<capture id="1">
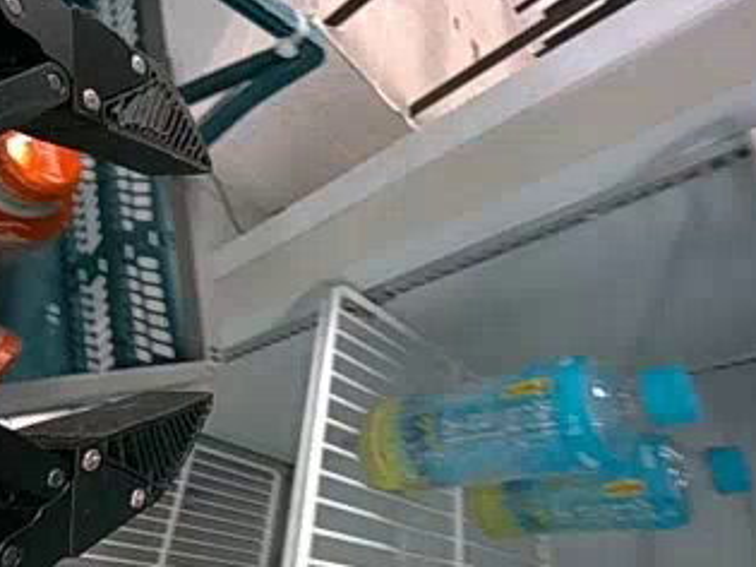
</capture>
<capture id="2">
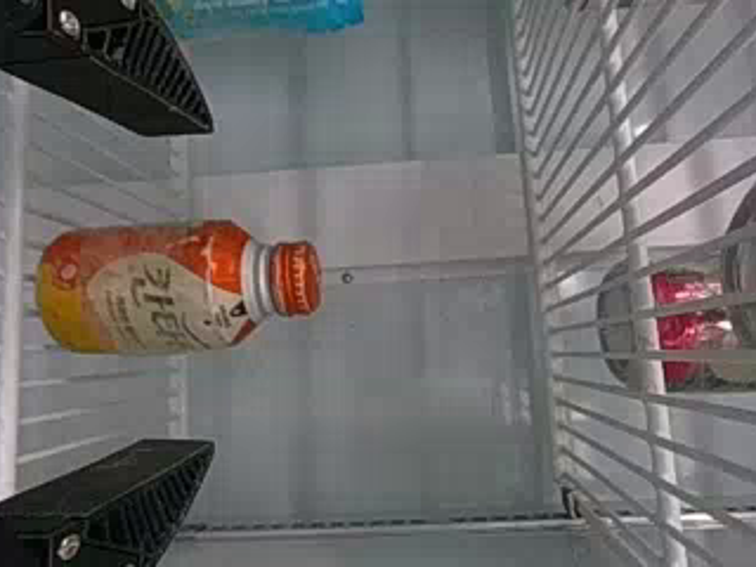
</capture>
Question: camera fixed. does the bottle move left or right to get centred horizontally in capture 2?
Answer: Right

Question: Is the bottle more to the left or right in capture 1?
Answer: Right

